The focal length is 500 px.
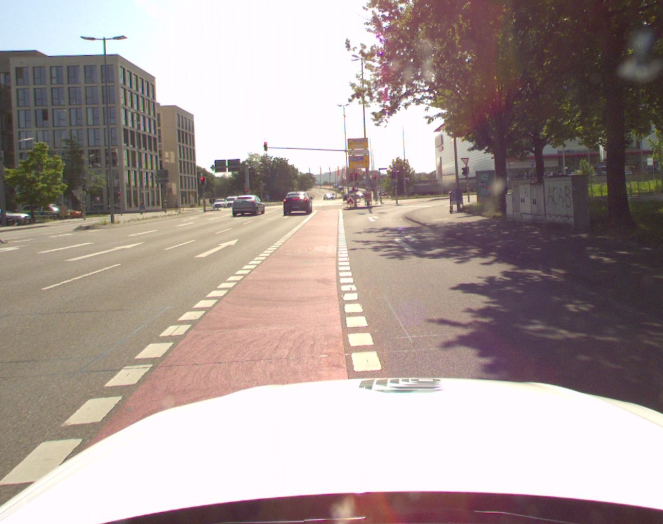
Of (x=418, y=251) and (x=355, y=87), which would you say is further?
(x=355, y=87)

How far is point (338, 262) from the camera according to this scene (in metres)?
11.1

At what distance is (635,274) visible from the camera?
7.35 metres

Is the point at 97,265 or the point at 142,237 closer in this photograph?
the point at 97,265

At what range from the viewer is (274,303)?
7.20 metres

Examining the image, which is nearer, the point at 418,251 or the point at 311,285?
the point at 311,285

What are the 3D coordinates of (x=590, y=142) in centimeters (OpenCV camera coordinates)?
(1885, -841, 3359)

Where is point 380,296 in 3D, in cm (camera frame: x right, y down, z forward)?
(74, 47, 729)

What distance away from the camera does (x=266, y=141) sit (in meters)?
46.1

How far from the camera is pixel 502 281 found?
7.97 meters

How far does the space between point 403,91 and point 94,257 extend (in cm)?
1881

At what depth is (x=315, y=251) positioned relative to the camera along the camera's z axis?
1315 centimetres

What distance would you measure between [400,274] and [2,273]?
8.22 m

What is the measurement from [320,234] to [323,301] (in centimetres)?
1205

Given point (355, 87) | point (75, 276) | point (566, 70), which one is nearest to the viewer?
point (75, 276)

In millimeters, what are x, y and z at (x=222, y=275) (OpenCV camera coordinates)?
(-1986, 215, 9835)

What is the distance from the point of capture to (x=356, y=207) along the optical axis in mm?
41068

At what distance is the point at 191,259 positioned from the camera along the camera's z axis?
12474 millimetres

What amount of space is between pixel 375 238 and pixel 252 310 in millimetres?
9759

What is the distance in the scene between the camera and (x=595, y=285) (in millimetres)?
6964

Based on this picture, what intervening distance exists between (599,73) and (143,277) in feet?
37.9

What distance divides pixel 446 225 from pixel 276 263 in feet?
35.0

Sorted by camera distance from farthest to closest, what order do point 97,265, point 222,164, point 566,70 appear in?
point 222,164 → point 566,70 → point 97,265
